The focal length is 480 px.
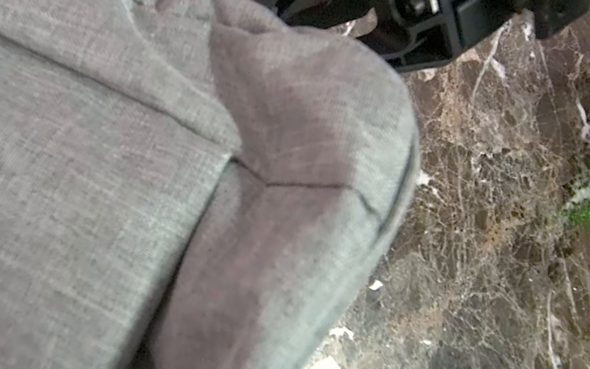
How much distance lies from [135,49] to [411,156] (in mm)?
68

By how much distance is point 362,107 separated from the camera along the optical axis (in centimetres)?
10.6

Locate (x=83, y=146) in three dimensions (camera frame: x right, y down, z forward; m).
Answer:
(-0.049, -0.008, 0.103)

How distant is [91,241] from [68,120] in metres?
0.029

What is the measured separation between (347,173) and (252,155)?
0.023m

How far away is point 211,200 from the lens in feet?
0.347

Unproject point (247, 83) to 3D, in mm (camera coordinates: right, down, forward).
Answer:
(-12, -23, 115)

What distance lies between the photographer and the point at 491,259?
0.322 metres

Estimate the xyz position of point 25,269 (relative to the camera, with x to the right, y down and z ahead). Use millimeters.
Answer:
(-58, 17, 92)

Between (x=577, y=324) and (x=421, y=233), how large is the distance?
0.119 m

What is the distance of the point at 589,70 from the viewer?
1.318ft

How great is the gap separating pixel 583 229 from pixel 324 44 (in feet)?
1.005

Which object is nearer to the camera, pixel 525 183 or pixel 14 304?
pixel 14 304

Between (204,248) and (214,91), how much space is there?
0.040 metres

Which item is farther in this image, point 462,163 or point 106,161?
point 462,163

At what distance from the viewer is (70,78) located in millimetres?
108

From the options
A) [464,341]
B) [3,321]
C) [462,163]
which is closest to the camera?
[3,321]

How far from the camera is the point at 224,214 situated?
0.336ft

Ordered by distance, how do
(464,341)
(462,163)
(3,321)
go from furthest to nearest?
1. (462,163)
2. (464,341)
3. (3,321)

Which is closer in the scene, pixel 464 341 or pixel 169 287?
pixel 169 287

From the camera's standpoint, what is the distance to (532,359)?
320 millimetres

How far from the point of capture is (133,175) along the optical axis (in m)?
0.103

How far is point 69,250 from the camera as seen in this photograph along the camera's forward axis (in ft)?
0.312
